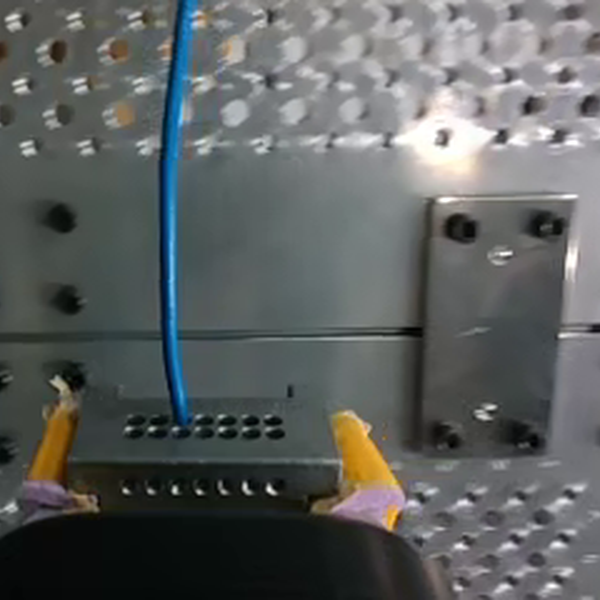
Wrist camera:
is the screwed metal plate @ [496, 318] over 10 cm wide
no
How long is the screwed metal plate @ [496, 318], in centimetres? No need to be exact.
Best guess, 10 cm.
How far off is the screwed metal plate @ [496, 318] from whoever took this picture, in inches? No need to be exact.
Around 11 in.
